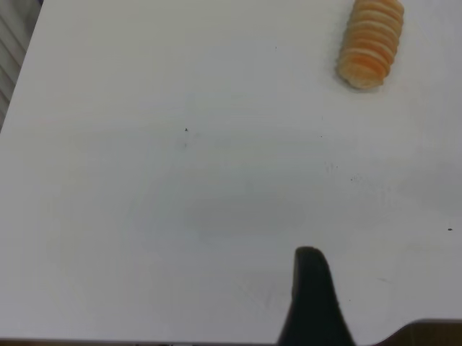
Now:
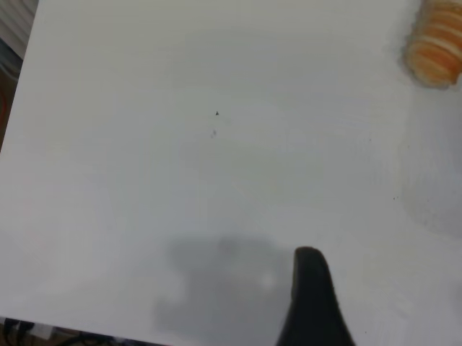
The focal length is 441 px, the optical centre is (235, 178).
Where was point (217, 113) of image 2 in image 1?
[188, 130]
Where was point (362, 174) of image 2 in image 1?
[320, 162]
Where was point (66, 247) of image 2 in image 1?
[48, 258]
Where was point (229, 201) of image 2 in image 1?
[204, 198]
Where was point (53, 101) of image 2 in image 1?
[35, 134]
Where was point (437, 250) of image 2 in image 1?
[398, 217]
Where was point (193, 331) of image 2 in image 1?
[180, 322]
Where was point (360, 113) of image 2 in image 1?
[309, 116]
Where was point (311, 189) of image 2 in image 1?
[277, 179]
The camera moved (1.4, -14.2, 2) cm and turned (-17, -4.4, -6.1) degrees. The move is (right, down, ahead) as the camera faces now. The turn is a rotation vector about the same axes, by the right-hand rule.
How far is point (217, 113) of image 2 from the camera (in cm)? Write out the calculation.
In image 1: (188, 130)
Lens distortion: small
With the camera's turn undone = (188, 130) rotated by (17, 4.4, 6.1) degrees = (233, -14)
Parallax in y = -14 - 113 = -127 px
Pixels from centre = -14 - 178 = -192 px
Depth = (focal length * move down - pixels from centre * move ahead) / parallax = (441 * (-14.2) - (-192) * 2) / (-127) = (-6262.2 - (-384)) / (-127) = -5878.2 / (-127) = 46.3 cm
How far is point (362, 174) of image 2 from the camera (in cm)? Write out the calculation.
In image 1: (320, 162)
Lens distortion: small
With the camera's turn undone = (320, 162) rotated by (17, 4.4, 6.1) degrees = (370, 36)
Parallax in y = 36 - 174 = -138 px
Pixels from centre = 36 - 178 = -142 px
Depth = (focal length * move down - pixels from centre * move ahead) / parallax = (441 * (-14.2) - (-142) * 2) / (-138) = (-6262.2 - (-284)) / (-138) = -5978.2 / (-138) = 43.3 cm
